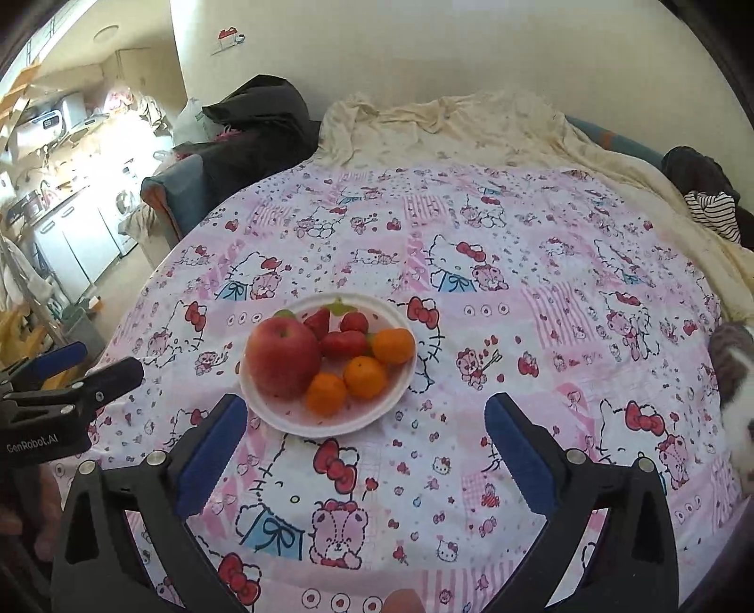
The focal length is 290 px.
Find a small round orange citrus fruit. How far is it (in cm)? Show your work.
Location: (394, 345)
Edge pixels: (371, 346), (415, 346)
Apparent size = 415 - 371 = 44 px
Actual size ≈ 4.4 cm
Distance from the camera = focal length · actual size / apparent size = 290 · 4.4 / 44 = 29.0 cm
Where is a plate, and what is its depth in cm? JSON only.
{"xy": [289, 416], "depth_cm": 27.9}
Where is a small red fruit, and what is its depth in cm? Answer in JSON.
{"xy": [352, 320], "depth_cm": 33.9}
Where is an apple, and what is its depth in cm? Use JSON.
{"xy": [283, 358], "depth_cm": 26.9}
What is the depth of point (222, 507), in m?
0.188
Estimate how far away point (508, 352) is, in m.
0.293
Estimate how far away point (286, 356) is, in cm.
27.0
